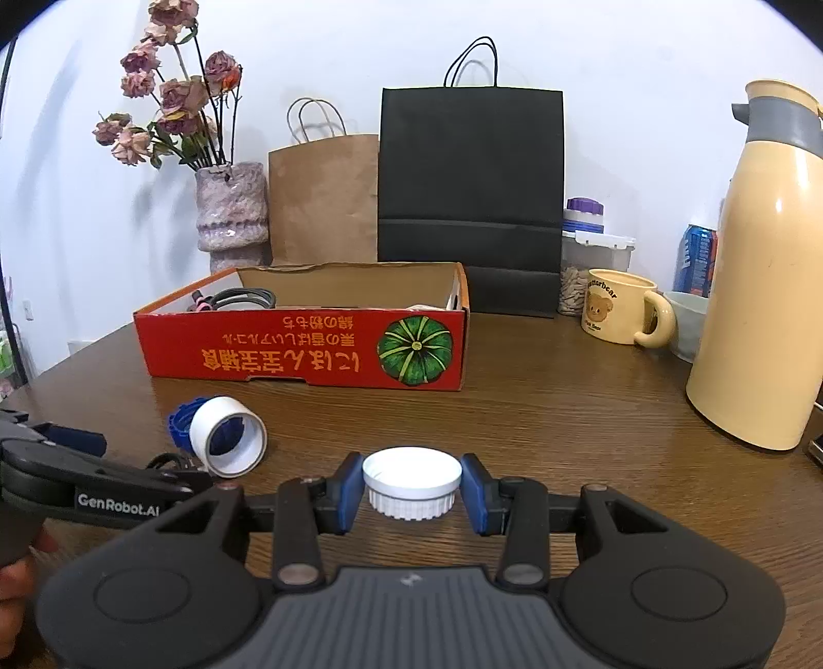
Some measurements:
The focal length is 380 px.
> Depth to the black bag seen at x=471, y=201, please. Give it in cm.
roughly 46.5 cm
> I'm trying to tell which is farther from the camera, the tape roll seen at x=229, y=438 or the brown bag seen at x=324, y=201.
the brown bag
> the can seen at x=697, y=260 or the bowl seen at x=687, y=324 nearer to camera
the bowl
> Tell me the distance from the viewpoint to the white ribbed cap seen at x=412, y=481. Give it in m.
roughly 0.121 m
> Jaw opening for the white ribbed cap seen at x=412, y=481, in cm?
roughly 3.2 cm
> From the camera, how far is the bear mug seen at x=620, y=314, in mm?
roughly 404 mm
